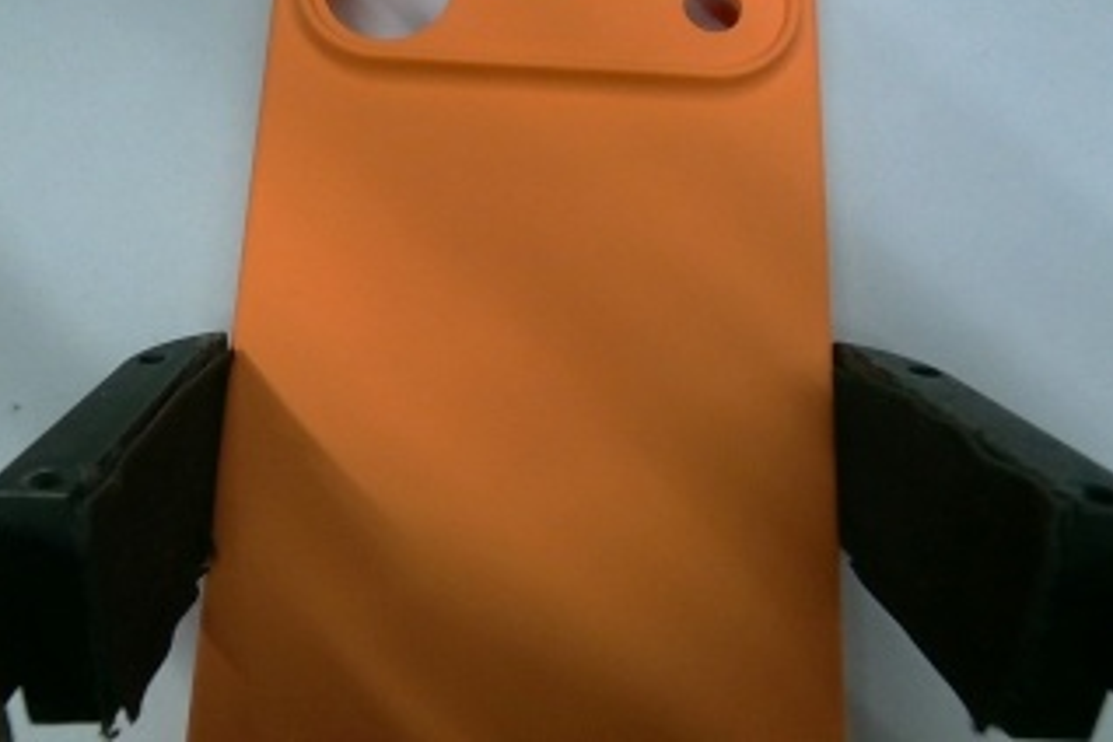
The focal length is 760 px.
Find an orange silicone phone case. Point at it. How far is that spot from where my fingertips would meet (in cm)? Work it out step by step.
Where the fingertips would meet: at (508, 366), depth ≈ 11.2 cm
Orange silicone phone case: at (526, 554), depth ≈ 8.0 cm
Forward = object depth - fingertip depth = 8.0 - 11.2 = -3.2 cm
Right of the fingertips ≈ -0.1 cm
Down from the fingertips ≈ 1.8 cm
Straight-line distance = √(forward² + right² + down²) = √((-3.2)² + (-0.1)² + 1.8²) = 3.7 cm
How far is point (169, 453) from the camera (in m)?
0.07
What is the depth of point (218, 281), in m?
0.11
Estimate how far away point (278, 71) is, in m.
0.10
